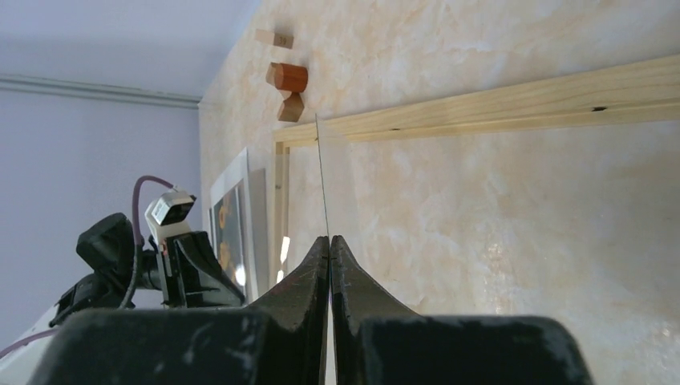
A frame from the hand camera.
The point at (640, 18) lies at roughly 0.140 m from the camera.
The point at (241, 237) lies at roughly 0.619 m from the camera.
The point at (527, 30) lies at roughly 0.180 m from the camera.
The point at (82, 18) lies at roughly 0.583 m from the camera.
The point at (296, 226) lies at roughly 0.425 m from the camera.
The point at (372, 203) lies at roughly 0.295 m from the camera.
